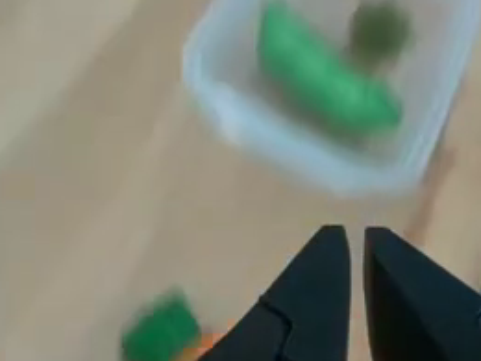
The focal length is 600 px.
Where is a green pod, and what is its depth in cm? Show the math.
Location: (345, 99)
Opposite edges: (259, 27), (382, 128)
Span in the image = sqrt((382 - 259)**2 + (128 - 27)**2) = 159 px
True span ~ 8.6 cm
Distance from the camera = focal length * true span / span in the image = 600 * 8.6 / 159 = 32.5 cm
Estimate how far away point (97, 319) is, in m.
0.252
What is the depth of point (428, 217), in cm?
33.1
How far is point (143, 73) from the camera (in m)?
0.325
